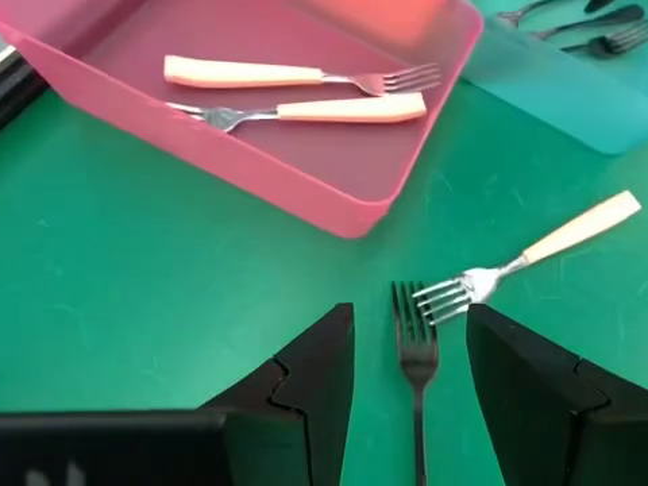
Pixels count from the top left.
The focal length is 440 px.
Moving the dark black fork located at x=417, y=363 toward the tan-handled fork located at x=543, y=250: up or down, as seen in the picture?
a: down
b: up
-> b: up
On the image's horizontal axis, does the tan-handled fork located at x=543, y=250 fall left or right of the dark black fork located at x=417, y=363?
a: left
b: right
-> b: right
